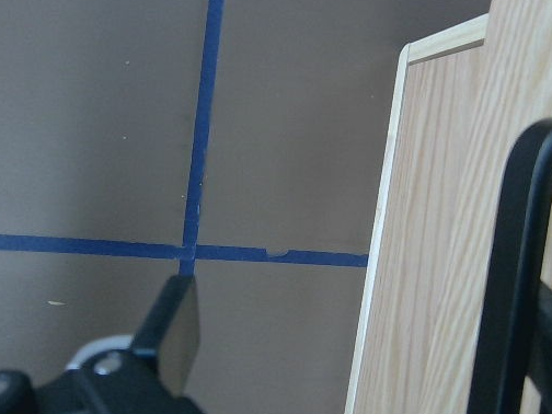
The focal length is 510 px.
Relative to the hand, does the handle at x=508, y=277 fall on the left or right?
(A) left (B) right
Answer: B
